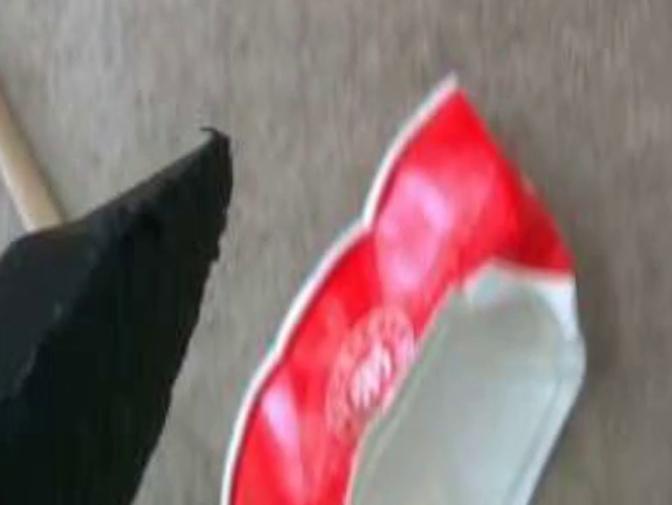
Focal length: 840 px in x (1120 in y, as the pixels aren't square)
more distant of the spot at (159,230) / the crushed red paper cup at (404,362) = The crushed red paper cup at (404,362)
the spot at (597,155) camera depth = 32cm
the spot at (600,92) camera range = 33cm
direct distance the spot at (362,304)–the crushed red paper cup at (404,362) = 3cm
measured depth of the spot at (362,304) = 33cm
